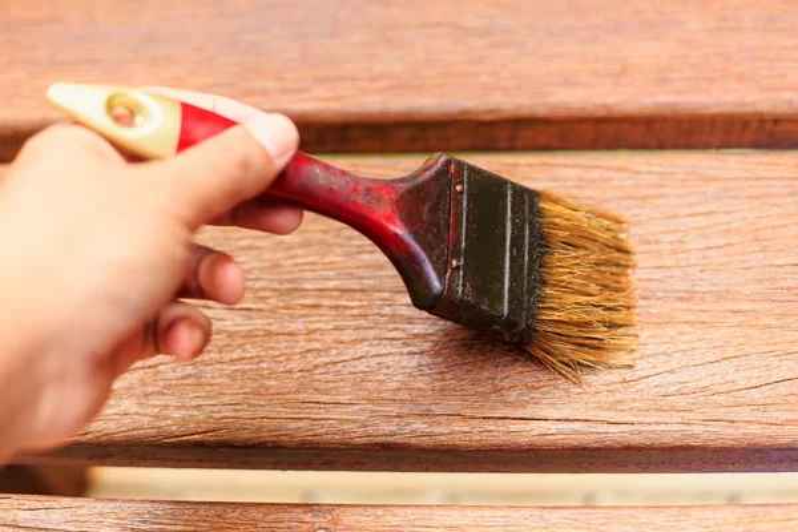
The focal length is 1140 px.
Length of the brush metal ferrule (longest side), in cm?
5.2
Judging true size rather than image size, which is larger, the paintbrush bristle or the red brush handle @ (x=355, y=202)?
red brush handle
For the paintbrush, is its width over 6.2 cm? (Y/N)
N
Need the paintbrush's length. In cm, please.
19.4
